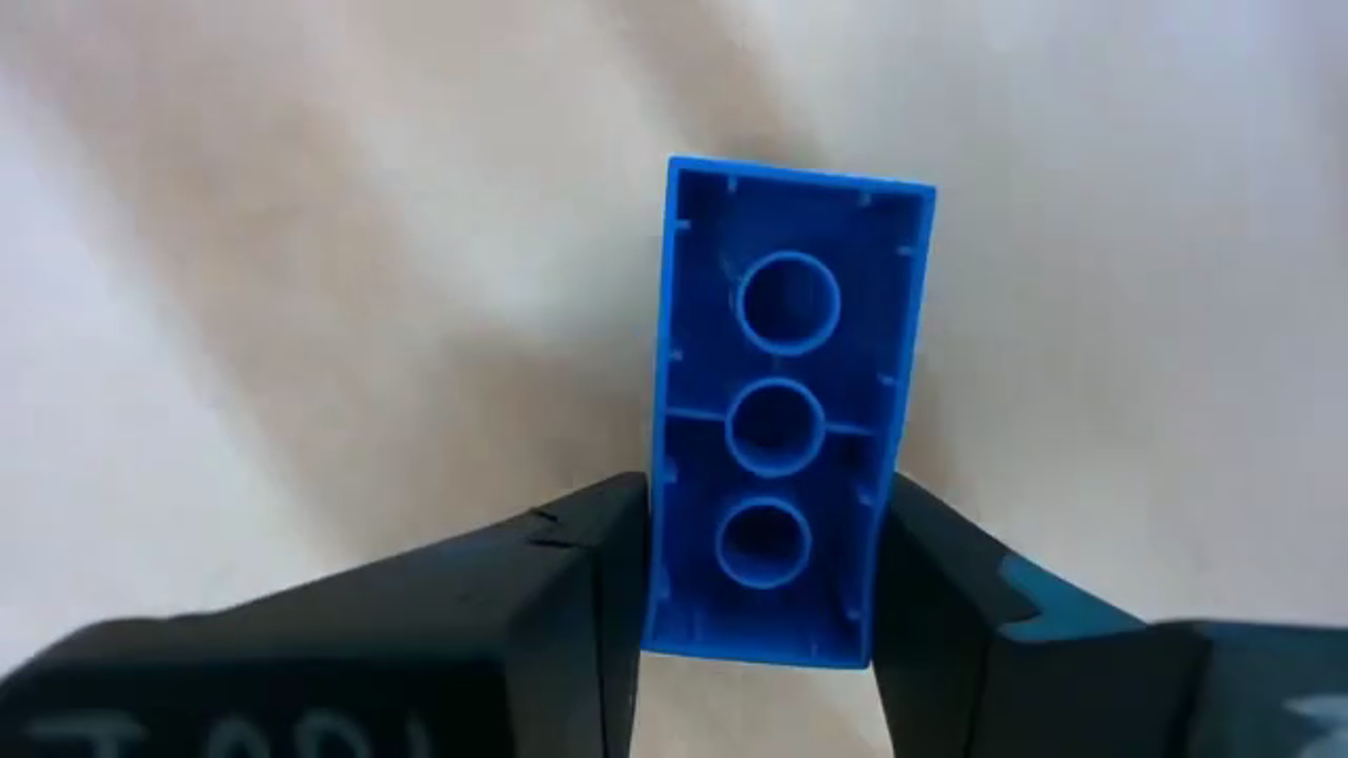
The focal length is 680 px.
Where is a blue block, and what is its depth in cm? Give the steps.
Location: (793, 243)
Edges: (746, 659), (803, 170)
Apparent span = sqrt((803 - 746)**2 + (659 - 170)**2) = 492 px
Actual span ~ 6.2 cm
Depth = focal length * actual span / apparent span = 680 * 6.2 / 492 = 8.6 cm
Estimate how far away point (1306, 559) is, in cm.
10.9
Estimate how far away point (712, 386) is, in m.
0.090
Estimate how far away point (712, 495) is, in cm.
9.3
